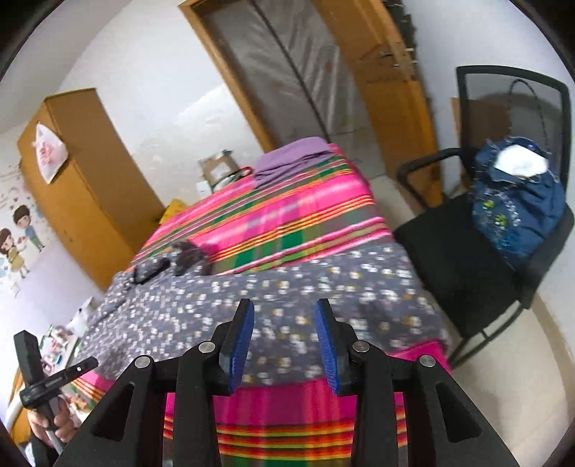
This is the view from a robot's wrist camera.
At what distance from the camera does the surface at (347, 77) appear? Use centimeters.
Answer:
The camera is 130.7 cm from the surface at (347, 77).
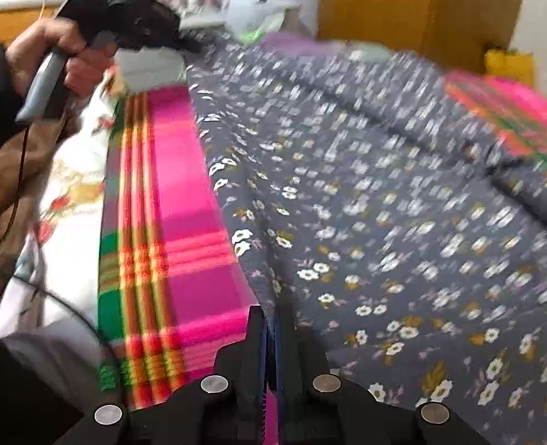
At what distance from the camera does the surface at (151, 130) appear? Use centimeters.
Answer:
The camera is 29.1 cm from the surface at (151, 130).
